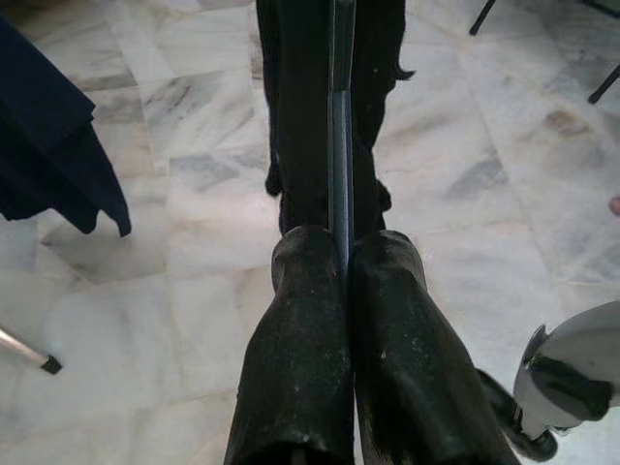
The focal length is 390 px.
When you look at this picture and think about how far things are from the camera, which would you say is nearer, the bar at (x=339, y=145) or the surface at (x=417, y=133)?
bar at (x=339, y=145)
